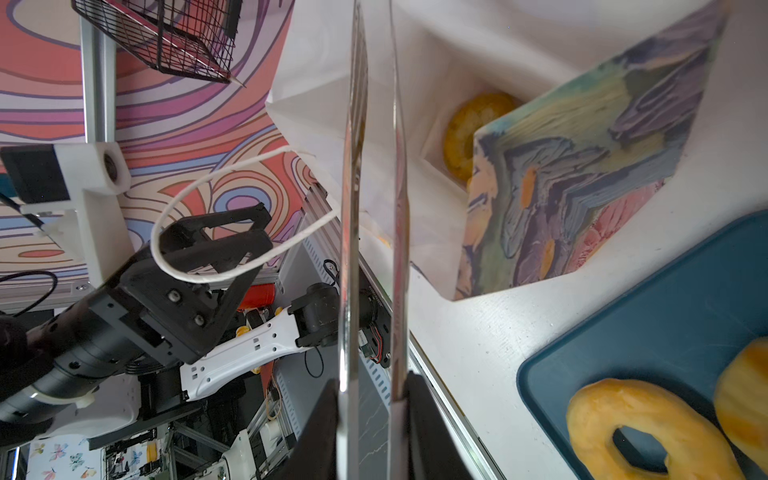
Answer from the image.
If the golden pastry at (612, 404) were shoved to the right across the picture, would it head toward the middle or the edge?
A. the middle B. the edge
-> B.
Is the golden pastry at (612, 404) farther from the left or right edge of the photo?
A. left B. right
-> A.
